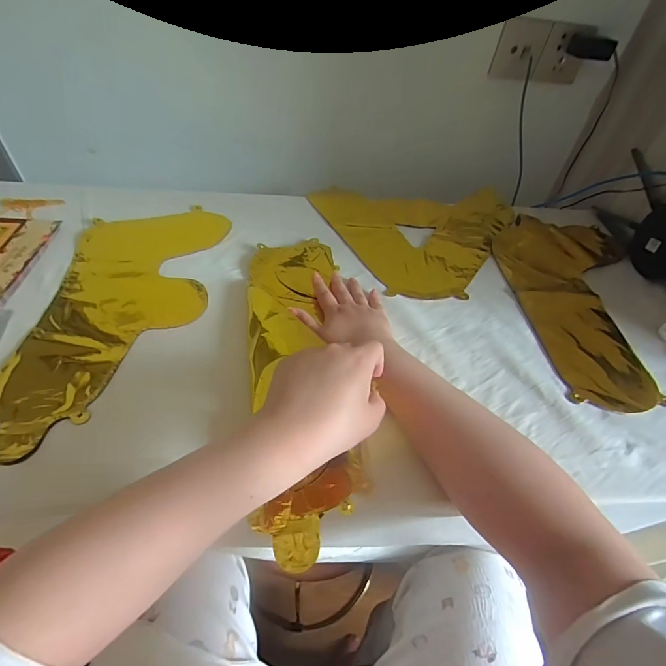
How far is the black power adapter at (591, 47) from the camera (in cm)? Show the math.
Edge pixels: (568, 43), (614, 52)
Real span ≈ 8.7 cm
Span in the image = √((614 - 568)² + (52 - 43)²) = 47 px
Focal length ≈ 370 px
Distance from the camera = focal length × real span / span in the image = 370 × 8.7 / 47 = 68.5 cm
